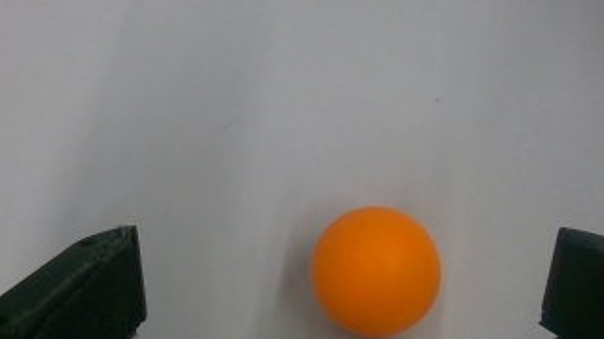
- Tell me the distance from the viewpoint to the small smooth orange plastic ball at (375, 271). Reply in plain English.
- In camera coordinates, the small smooth orange plastic ball at (375, 271) has a depth of 11.4 cm.
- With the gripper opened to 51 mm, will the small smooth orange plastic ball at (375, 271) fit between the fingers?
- yes
